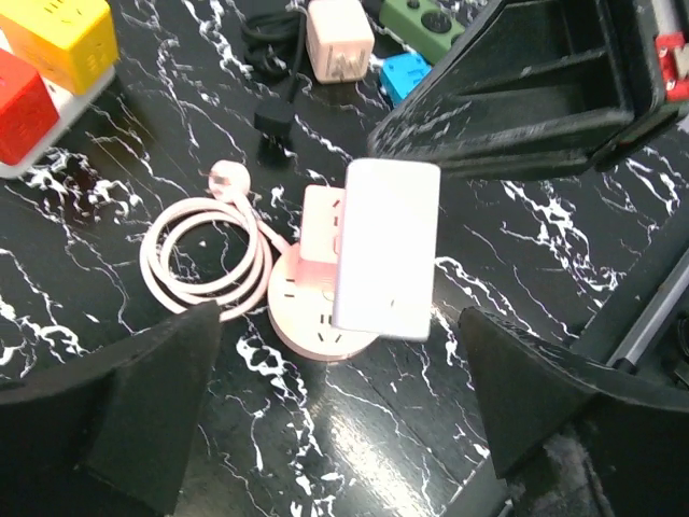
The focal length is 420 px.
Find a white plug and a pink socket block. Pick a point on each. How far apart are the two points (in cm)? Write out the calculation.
White plug: at (340, 38), depth ≈ 40.4 cm
Pink socket block: at (321, 215), depth ≈ 29.2 cm
Gap in the image plane ≈ 18.5 cm
Depth gap = 40.4 - 29.2 = 11.2 cm
Distance = √(gap in the image plane² + depth gap²) = √(18.5² + 11.2²) = 21.6 cm
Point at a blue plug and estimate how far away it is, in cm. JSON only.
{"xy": [403, 72], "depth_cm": 45.4}
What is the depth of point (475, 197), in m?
0.428
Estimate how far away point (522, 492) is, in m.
0.102
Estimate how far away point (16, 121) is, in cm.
30.5
